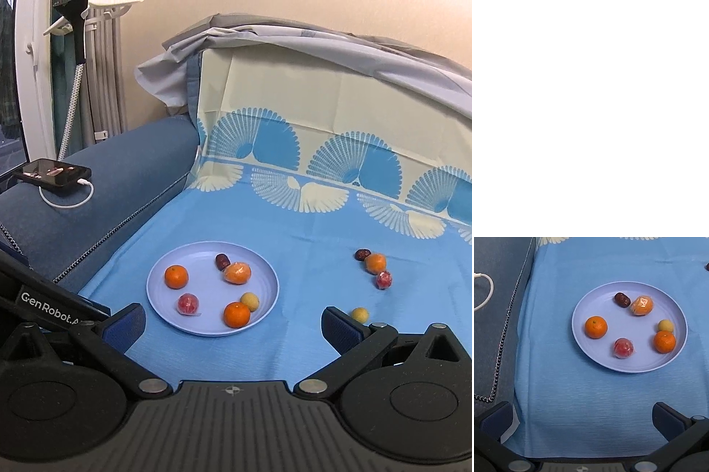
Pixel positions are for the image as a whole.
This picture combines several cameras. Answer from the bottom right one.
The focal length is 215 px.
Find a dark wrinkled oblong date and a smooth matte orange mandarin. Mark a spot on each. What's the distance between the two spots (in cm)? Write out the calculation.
Dark wrinkled oblong date: pixel (621, 300), depth ≈ 38.6 cm
Smooth matte orange mandarin: pixel (595, 327), depth ≈ 34.6 cm
Offset across the image ≈ 7.5 cm
Depth offset = 38.6 − 34.6 = 4.0 cm
Total distance = √(offset across the image² + depth offset²) = √(7.5² + 4.0²) = 8.5 cm
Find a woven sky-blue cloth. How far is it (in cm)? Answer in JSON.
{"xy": [590, 404], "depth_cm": 30.8}
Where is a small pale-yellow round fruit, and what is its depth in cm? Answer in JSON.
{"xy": [665, 326], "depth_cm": 34.4}
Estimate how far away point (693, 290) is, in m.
0.408
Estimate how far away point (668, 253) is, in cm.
47.8
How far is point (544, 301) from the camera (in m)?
0.422
